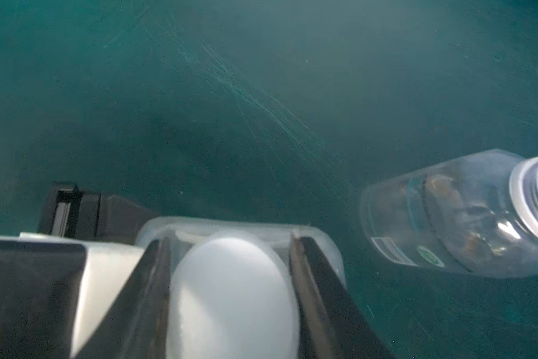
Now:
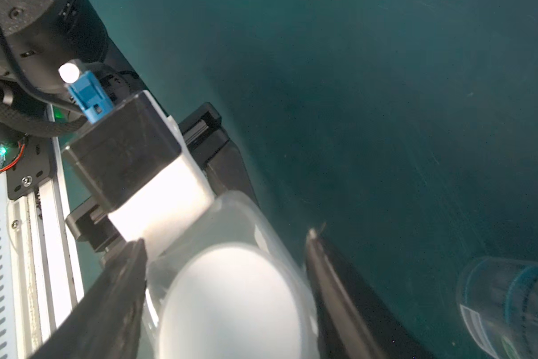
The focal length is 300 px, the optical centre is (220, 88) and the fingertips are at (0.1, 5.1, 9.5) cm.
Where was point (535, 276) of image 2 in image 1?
[421, 185]
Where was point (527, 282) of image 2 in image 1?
[419, 193]
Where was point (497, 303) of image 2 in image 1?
[404, 222]
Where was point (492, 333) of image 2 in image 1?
[407, 248]
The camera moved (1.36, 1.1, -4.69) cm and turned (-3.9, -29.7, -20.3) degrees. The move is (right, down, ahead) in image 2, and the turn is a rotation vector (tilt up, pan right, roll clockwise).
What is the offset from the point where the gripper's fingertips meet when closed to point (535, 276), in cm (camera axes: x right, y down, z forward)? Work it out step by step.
Match in image 1: (421, 185)
Lens distortion: small
Corrected for the turn = (421, 185) rotated by (3.9, 29.7, 20.3) degrees = (688, 369)
Disparity in x = 688 - 535 = 153 px
Pixels from centre = 688 - 220 = 468 px
Depth = (focal length * move right - pixels from centre * move ahead) / disparity = (300 * 1.36 - 468 * (-4.69)) / 153 = (408 - (-2194.92)) / 153 = 2602.92 / 153 = 17.0 cm
Right of the camera ~ 17.9 cm
Down from the camera ~ 10.0 cm
From the fingertips = (right, down, depth) - fingertips = (17.9, 10.0, 17.0) - (0.1, 5.1, 9.5) = (17.8, 4.9, 7.5) cm
Would closing now pinch that exact spot? no
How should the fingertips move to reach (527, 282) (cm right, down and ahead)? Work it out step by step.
Match in image 1: (419, 193)
Lens distortion: small
Corrected for the turn = (419, 193) rotated by (3.9, 29.7, 20.3) degrees = (676, 376)
Disparity in x = 676 - 527 = 149 px
Pixels from centre = 676 - 220 = 456 px
Depth = (focal length * move right - pixels from centre * move ahead) / disparity = (300 * 1.36 - 456 * (-4.69)) / 149 = (408 - (-2138.64)) / 149 = 2546.64 / 149 = 17.1 cm
Right of the camera ~ 17.5 cm
Down from the camera ~ 10.4 cm
From the fingertips = (right, down, depth) - fingertips = (17.5, 10.4, 17.1) - (0.1, 5.1, 9.5) = (17.4, 5.3, 7.6) cm
Would closing now pinch that exact spot? no
